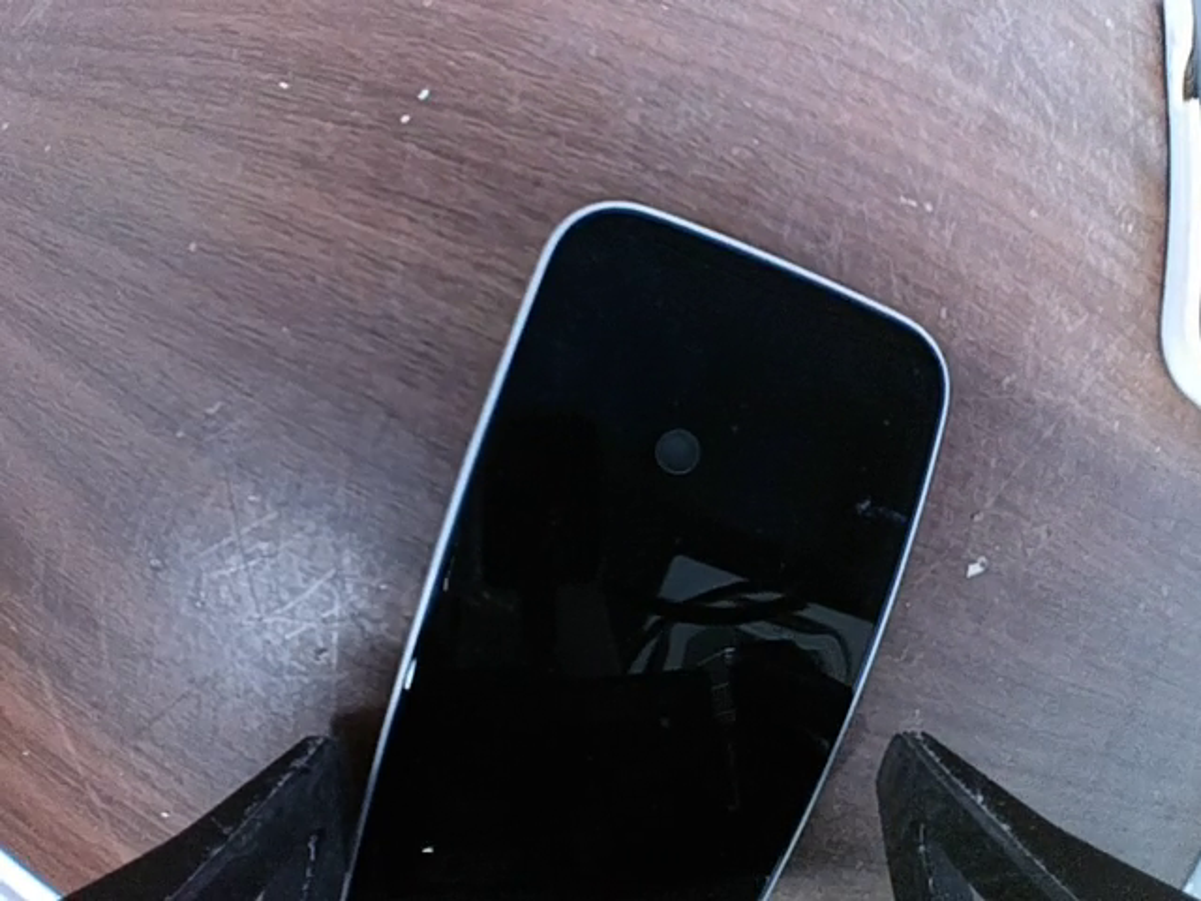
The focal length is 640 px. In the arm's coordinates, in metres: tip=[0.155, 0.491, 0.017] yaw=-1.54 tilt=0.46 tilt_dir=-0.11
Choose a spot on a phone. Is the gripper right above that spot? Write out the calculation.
Phone: at (682, 520)
Going straight down, the gripper lands at: (619, 784)
Error right in the picture ≈ 0.010 m
Error up in the picture ≈ 0.043 m
Picture right, in the arm's axes = (cos(yaw), sin(yaw)) = (cos(-1.54), sin(-1.54)) = (0.031, -1.000)
Picture up, in the arm's axes = (-sin(yaw), cos(yaw)) = (1.000, 0.031)
Move = error right × picture right + error up × picture up = 0.010 × (0.031, -1.000) + 0.043 × (1.000, 0.031) = (0.043, -0.009) m
Goal = tip + move = (0.155, 0.491) + (0.043, -0.009) = (0.198, 0.482) m
Length of the move = √(0.043² + (-0.009)²) = 0.044 m
Lined up (within 0.02 m)? 0.044 ≥ 0.02, so no
